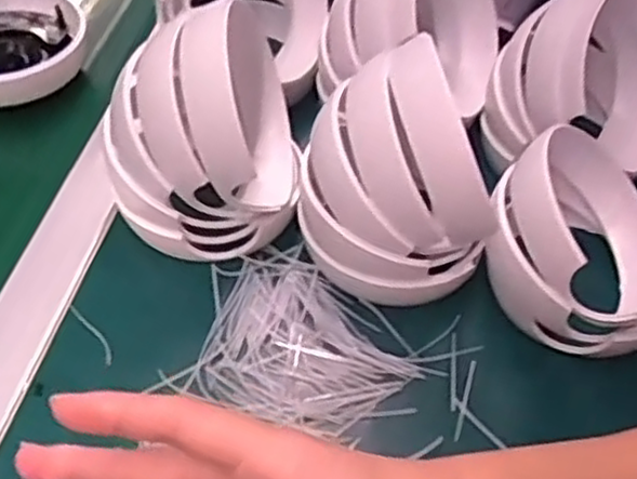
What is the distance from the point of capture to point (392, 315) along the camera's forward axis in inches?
17.78

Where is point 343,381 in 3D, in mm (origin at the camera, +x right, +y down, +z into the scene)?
(13, 76, 420)

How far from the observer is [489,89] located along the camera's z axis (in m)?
0.525

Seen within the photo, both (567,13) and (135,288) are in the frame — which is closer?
(135,288)

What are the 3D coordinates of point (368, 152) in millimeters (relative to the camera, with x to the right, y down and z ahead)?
(25, -43, 395)

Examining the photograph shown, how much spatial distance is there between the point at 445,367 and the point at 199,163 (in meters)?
0.171

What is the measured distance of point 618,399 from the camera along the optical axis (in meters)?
0.430

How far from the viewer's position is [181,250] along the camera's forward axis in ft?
1.535

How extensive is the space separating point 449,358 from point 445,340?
13 millimetres

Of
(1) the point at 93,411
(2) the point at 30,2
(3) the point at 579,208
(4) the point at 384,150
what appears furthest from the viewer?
(2) the point at 30,2

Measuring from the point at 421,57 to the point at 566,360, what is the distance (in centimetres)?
18.6

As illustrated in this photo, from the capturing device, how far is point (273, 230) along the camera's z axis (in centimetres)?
47.1

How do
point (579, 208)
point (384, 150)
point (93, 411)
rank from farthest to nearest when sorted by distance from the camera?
point (579, 208) > point (384, 150) > point (93, 411)

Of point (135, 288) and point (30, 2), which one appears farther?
point (30, 2)

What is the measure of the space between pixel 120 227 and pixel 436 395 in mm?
214

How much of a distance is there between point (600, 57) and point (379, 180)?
0.837ft

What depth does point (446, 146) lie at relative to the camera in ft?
1.266

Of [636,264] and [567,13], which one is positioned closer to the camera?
[636,264]

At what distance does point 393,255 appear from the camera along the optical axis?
421 millimetres

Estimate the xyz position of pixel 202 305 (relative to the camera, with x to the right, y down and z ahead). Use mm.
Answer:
(-66, 38, 456)

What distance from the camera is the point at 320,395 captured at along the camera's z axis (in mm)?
414

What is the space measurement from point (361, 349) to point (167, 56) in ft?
0.606

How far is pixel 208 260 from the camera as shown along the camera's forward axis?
47.3 cm
